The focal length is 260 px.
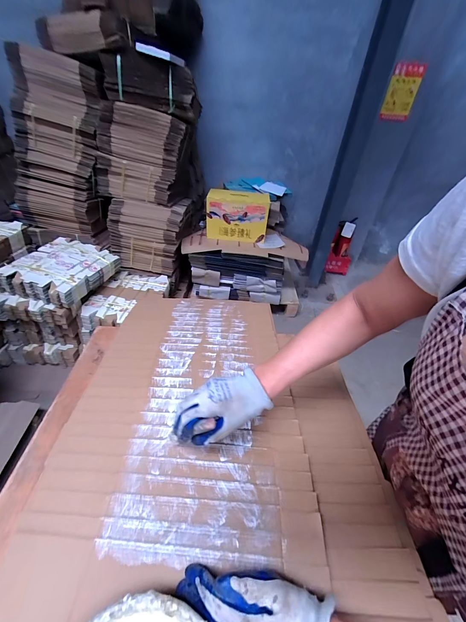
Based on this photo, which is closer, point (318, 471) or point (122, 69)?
point (318, 471)

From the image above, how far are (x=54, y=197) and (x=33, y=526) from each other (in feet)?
5.65

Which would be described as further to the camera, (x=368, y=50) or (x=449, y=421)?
(x=368, y=50)

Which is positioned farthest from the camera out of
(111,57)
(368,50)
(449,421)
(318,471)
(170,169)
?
(368,50)

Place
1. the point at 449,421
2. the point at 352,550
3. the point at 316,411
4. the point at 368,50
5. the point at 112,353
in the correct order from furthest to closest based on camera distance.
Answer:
1. the point at 368,50
2. the point at 112,353
3. the point at 316,411
4. the point at 352,550
5. the point at 449,421

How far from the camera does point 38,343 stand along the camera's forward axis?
150.0cm

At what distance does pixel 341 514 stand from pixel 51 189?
1.99m

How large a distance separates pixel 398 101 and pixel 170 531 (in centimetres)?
293.4

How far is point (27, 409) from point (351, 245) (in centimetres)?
281.9

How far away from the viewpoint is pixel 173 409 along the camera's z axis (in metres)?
0.52

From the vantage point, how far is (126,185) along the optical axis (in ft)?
5.07

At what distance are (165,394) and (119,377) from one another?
0.398 ft

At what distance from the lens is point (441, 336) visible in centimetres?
22.9

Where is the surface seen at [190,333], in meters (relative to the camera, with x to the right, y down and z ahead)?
(-0.116, 0.063, 0.713)

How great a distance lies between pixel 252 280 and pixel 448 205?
1565 mm

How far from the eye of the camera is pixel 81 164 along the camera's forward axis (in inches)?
58.65

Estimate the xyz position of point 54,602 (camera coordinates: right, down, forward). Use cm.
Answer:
(-21.9, 35.8, 31.9)

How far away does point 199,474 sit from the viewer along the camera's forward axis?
424 mm

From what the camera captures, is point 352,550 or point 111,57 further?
point 111,57

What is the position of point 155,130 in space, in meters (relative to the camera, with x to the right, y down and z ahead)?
(-0.406, -0.948, 1.365)

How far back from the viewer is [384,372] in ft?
5.09

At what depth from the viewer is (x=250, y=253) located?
168.2 cm

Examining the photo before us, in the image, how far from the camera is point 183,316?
31.19 inches
